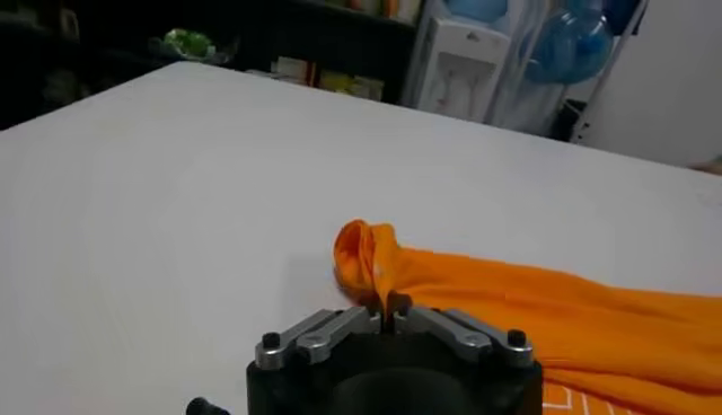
Tell me: the surface at <524, 54> or the surface at <170, 381>, which is nearer the camera?
1. the surface at <524, 54>
2. the surface at <170, 381>
Answer: 2.
Say the depth of the surface at <583, 133>.
1. 1937 mm
2. 881 mm
Answer: 1.
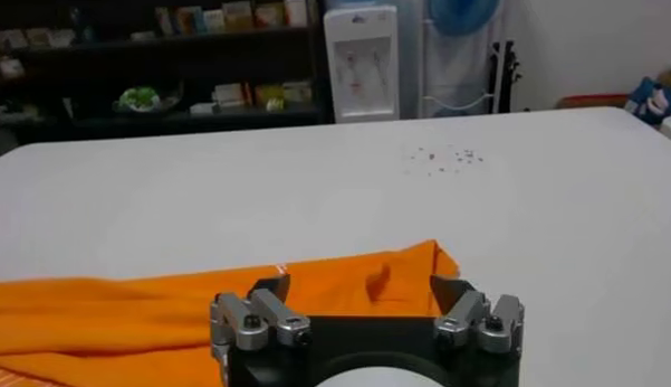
Tell me: the surface at <406, 238> or the surface at <441, 72>, which is nearer the camera?
1. the surface at <406, 238>
2. the surface at <441, 72>
Answer: 1.
Say the depth of the surface at <182, 373>.
1. 158 mm
2. 289 mm
Answer: 2.
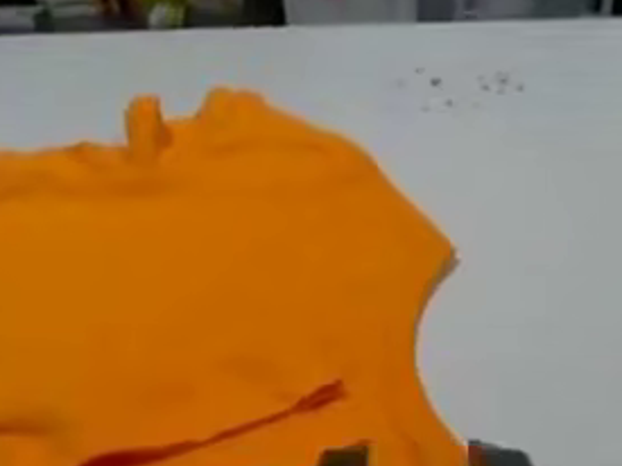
Tell me: the surface at <460, 274> or the surface at <254, 148>, which is nearer the camera?
1. the surface at <460, 274>
2. the surface at <254, 148>
Answer: 1.
Say the depth of the surface at <32, 236>.
1. 459 mm
2. 680 mm
Answer: 1.
